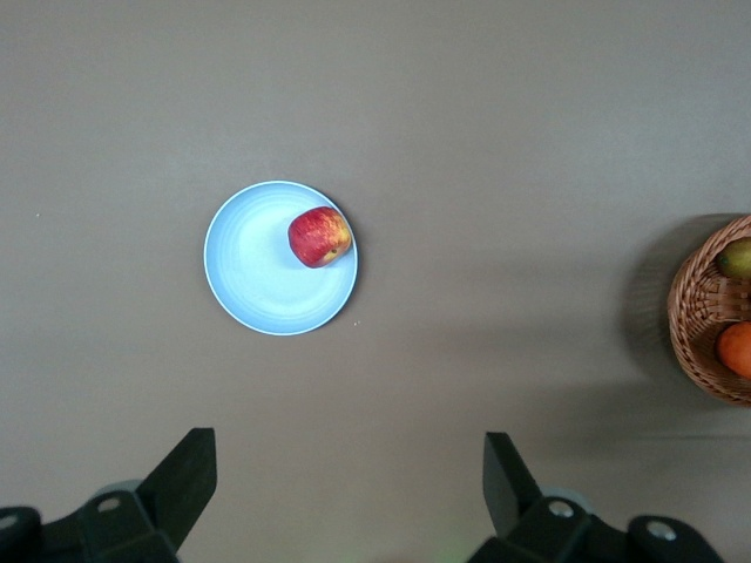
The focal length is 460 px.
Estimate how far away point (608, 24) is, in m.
0.541
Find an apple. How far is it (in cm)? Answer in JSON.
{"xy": [319, 233], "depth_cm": 52.4}
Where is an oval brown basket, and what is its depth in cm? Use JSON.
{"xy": [708, 302], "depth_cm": 55.6}
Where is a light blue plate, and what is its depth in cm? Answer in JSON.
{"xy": [283, 298], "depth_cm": 60.4}
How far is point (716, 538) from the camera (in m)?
0.636
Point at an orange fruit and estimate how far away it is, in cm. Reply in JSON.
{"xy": [733, 340], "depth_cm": 52.6}
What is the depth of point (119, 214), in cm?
59.8
